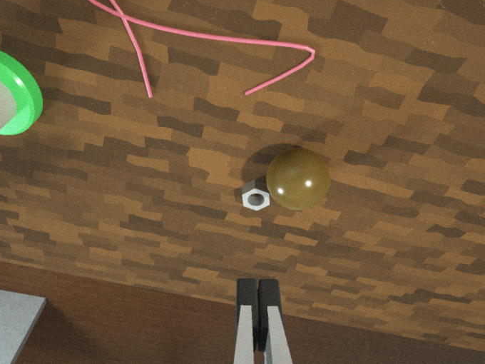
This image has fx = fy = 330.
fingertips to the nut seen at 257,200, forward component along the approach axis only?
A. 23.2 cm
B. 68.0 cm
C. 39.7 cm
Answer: A
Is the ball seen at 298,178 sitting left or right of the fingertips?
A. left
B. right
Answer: B
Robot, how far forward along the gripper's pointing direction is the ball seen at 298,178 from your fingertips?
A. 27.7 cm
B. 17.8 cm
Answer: B
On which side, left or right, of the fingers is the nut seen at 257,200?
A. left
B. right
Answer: B
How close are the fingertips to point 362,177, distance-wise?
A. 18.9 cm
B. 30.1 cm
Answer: B
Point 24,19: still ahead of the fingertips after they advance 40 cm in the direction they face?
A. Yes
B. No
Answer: B
